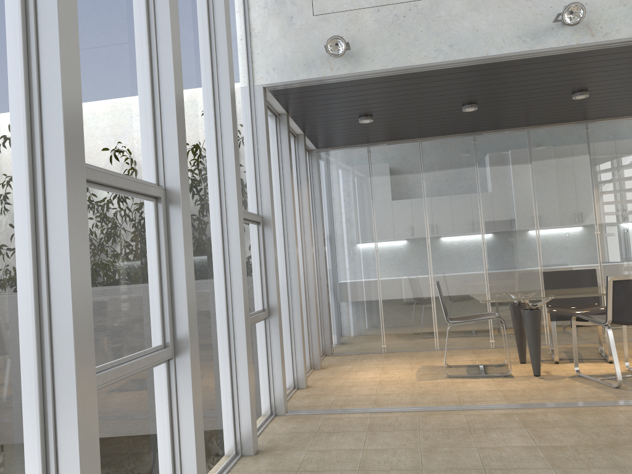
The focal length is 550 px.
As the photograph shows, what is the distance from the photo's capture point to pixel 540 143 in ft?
22.3

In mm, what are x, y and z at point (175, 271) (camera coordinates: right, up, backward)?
(-681, -166, -2653)

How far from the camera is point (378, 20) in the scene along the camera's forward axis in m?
4.39

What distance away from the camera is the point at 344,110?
5.44m

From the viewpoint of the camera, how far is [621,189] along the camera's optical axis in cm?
661

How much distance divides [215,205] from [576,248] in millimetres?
4969

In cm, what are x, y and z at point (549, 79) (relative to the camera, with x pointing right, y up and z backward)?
(211, 142, -494)

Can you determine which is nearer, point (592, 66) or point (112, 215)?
point (112, 215)

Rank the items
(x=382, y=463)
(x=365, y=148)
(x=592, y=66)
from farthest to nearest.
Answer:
(x=365, y=148) > (x=592, y=66) > (x=382, y=463)

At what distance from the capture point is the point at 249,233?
13.8 ft

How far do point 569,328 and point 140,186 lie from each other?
5.87 meters

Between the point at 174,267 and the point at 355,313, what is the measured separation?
4.66 m

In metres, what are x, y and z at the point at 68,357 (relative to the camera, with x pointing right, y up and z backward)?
(-0.79, -0.38, -1.74)

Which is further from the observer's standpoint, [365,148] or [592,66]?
[365,148]

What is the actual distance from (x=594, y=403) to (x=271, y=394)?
245cm

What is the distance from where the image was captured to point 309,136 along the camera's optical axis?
645 cm

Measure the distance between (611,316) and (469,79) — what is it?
2.32 metres

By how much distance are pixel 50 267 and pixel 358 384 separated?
3978 mm

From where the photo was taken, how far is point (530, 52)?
4186 millimetres

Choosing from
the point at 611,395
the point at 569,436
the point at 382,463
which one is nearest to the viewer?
the point at 382,463

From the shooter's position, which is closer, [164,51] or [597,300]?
[164,51]

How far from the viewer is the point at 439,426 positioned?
3.82 meters

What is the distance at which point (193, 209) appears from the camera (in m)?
3.12
